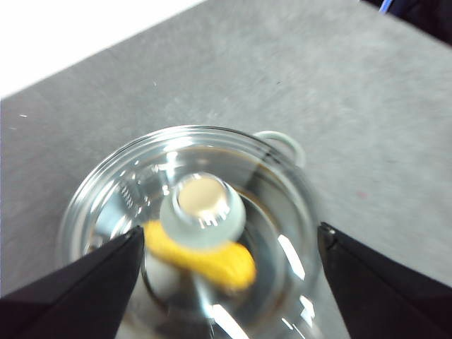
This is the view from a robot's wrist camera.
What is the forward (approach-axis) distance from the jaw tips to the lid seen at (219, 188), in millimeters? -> roughly 124 mm
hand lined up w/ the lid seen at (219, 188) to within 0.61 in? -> no
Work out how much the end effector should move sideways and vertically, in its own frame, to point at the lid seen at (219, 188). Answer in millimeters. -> left: 10 mm, down: 34 mm
